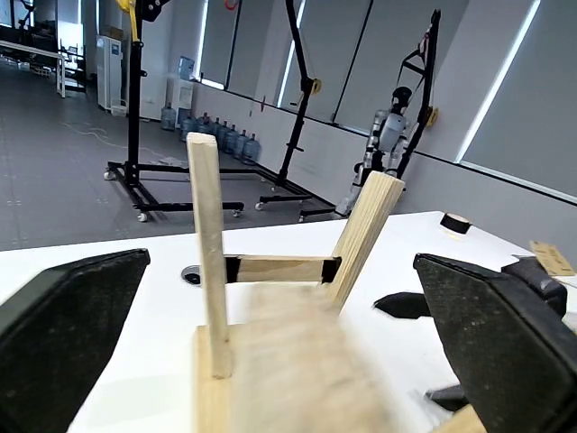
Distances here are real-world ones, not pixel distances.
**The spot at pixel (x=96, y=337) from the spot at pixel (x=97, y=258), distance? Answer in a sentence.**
The distance is about 0.8 inches.

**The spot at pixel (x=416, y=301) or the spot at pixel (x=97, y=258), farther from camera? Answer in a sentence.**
That's the spot at pixel (x=416, y=301).

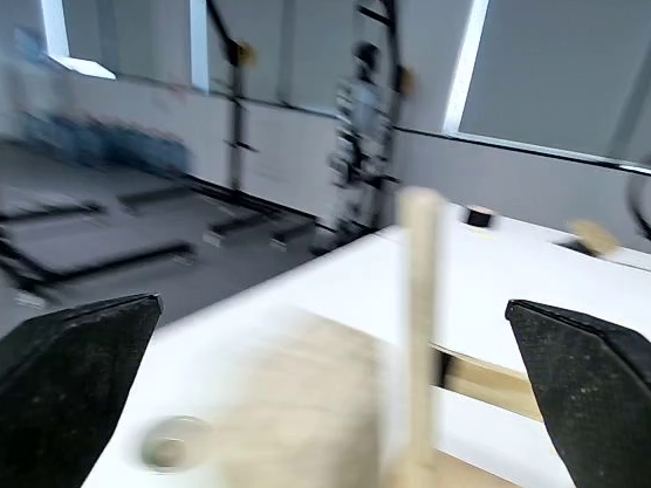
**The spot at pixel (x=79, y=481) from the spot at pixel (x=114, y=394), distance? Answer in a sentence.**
The distance is about 0.7 inches.

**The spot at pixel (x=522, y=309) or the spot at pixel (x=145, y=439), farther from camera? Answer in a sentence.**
That's the spot at pixel (x=145, y=439).

